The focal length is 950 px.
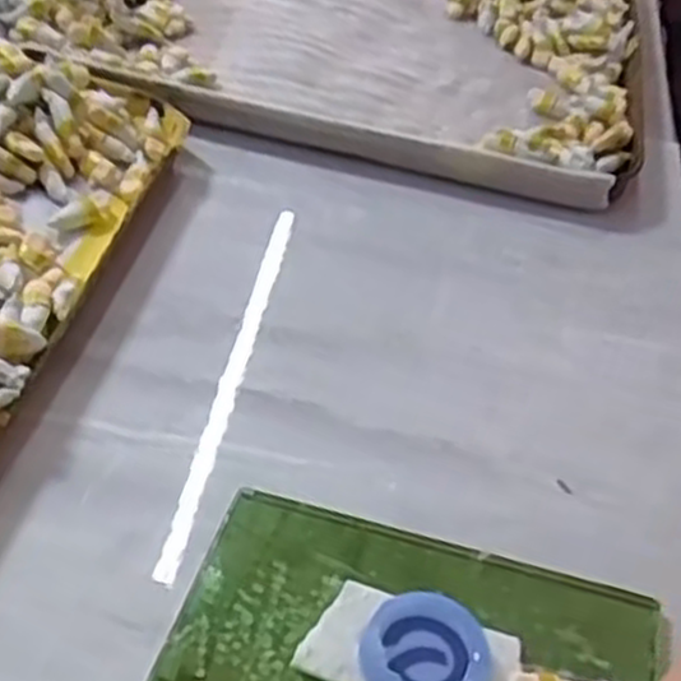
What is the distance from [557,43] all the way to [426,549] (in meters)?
0.26

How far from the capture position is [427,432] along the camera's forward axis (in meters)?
0.25

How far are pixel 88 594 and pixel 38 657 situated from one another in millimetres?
18

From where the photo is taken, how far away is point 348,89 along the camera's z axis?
0.36 meters

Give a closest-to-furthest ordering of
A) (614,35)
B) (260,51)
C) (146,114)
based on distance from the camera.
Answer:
(146,114)
(260,51)
(614,35)

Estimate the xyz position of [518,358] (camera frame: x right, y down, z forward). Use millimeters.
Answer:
(52, 6, 283)

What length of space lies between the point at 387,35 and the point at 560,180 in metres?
0.11

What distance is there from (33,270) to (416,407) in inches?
4.37

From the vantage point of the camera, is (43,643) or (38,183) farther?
(38,183)

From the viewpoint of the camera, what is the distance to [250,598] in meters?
0.20

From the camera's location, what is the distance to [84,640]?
0.626 feet

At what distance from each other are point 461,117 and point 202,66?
9.8cm

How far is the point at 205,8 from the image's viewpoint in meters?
0.39

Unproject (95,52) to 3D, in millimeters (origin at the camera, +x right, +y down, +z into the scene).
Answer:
(-86, -99, 337)

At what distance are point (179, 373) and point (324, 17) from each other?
0.20 metres

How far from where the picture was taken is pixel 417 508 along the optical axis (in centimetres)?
23.3

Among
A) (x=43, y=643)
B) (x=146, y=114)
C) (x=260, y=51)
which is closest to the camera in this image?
(x=43, y=643)

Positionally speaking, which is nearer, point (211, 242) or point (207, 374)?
point (207, 374)

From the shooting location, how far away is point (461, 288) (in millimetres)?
301

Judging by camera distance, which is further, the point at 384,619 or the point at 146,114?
the point at 146,114

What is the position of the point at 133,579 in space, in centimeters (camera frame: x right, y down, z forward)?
(-4.6, 5.3, 20.5)

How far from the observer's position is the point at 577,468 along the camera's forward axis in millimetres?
252

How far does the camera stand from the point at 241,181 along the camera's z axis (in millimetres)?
320
